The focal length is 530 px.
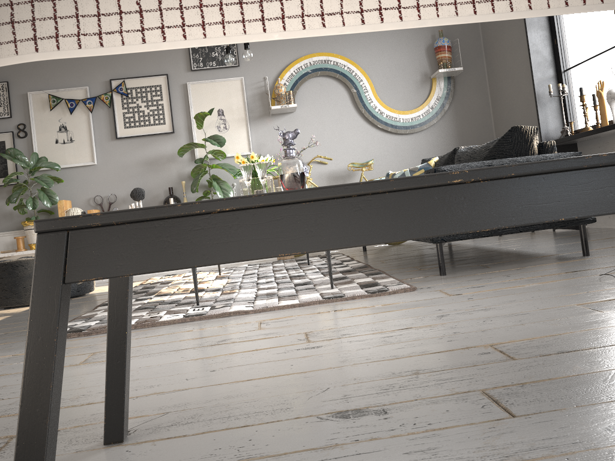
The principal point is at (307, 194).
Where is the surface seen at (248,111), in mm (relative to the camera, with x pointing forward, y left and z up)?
(5483, 604, 855)

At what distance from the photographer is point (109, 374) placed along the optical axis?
1075 millimetres

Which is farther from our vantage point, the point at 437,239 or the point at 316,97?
the point at 316,97

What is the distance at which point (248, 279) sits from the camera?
12.0ft

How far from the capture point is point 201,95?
5427mm

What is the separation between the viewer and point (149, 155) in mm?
5376

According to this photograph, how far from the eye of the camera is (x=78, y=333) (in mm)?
2343

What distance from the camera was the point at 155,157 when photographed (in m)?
5.38

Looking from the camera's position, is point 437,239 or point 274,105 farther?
point 274,105

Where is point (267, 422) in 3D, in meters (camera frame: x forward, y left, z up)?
(1.10, 0.08, -0.47)

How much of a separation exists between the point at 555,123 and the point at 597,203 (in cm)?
436

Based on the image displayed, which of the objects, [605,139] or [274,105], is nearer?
[605,139]

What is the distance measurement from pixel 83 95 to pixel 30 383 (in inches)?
203

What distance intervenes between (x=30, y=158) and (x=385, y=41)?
371 cm

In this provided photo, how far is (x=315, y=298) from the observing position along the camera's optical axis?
248 centimetres

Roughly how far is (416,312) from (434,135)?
389cm

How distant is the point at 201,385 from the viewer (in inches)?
55.8

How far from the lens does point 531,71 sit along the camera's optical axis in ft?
15.6

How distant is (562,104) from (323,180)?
7.63 feet

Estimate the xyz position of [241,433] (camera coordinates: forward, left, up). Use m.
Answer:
(1.07, 0.13, -0.48)

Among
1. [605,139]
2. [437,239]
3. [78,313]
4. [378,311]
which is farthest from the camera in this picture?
[605,139]

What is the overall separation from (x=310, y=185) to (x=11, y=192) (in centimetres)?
295

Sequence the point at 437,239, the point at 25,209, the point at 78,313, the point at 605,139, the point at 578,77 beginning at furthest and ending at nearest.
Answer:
the point at 25,209 > the point at 578,77 > the point at 605,139 > the point at 78,313 > the point at 437,239
